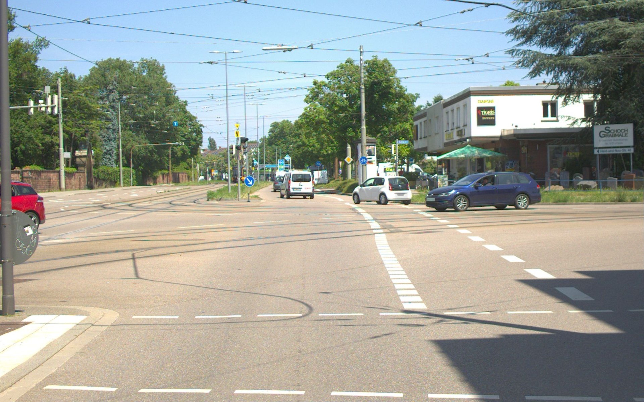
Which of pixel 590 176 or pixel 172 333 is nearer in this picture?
pixel 172 333

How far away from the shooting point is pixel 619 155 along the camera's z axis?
73188mm

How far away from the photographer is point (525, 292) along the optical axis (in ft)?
47.0

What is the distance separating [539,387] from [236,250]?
1467 centimetres

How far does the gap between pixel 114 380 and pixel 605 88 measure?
194 ft

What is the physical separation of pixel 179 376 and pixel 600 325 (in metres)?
4.67

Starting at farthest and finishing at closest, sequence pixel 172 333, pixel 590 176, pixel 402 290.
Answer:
pixel 590 176
pixel 402 290
pixel 172 333

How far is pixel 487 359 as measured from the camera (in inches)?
373

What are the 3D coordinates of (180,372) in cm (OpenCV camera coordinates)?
(-109, 137, 899)

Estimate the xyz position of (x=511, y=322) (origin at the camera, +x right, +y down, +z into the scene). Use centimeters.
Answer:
(194, 127, 1163)

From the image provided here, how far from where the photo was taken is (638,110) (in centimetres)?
6158

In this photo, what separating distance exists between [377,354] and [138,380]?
2216 millimetres

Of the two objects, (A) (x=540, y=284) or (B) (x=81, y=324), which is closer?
(B) (x=81, y=324)

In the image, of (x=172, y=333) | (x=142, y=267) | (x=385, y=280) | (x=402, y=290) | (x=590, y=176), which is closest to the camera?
(x=172, y=333)

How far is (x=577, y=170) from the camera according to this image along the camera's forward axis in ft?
227

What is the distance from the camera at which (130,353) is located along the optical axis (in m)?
9.99

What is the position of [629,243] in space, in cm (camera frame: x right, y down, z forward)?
(622, 93, 2311)

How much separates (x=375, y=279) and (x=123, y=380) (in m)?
7.85

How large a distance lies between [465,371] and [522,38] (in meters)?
60.7

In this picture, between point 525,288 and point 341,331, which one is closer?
point 341,331

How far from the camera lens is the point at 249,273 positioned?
57.1 ft

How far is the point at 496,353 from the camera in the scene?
9.87 meters

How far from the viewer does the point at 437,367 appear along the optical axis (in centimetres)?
921
